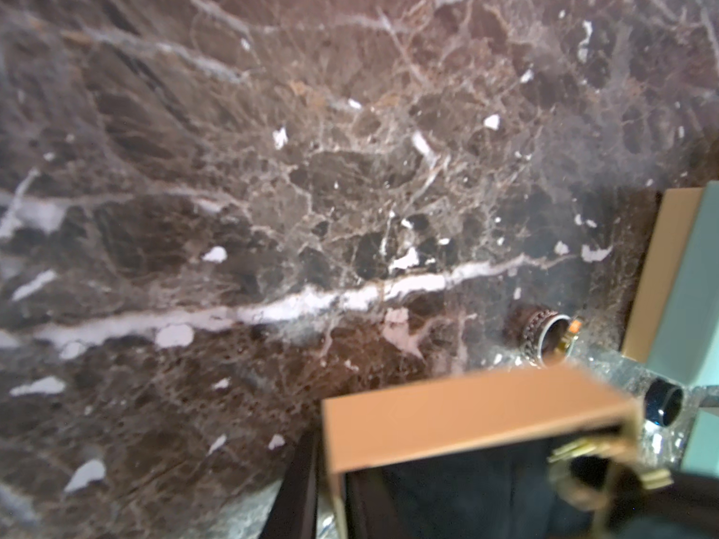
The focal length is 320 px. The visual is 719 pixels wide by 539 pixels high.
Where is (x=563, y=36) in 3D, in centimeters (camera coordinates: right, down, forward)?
(7.0, -7.6, 11.8)

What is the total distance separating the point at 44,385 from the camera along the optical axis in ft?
0.207

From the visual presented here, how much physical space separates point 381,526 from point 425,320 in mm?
59

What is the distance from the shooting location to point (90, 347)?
0.217 feet

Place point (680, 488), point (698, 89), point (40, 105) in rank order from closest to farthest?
1. point (40, 105)
2. point (680, 488)
3. point (698, 89)

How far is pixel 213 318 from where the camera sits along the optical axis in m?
0.078

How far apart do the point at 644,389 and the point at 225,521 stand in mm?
219

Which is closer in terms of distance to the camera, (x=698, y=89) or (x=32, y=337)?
(x=32, y=337)

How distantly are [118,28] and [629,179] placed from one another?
189mm

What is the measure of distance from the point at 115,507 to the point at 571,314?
17.2 cm

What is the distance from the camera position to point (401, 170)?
9.6 cm

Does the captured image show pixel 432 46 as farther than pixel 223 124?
Yes

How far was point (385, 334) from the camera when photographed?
0.339ft

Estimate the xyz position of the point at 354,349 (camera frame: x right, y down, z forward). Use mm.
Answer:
(-2, 23, 99)

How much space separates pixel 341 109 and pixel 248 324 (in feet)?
0.193

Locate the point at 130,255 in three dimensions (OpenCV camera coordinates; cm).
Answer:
(-5.1, -0.3, 6.7)

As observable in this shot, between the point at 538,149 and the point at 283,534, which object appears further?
the point at 538,149

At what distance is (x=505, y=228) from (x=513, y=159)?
0.073ft

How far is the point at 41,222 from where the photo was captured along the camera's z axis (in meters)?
0.058

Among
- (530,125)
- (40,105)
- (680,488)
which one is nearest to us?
(40,105)

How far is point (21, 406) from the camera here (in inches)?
2.42

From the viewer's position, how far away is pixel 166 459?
7.8 cm

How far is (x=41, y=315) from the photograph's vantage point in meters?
0.061
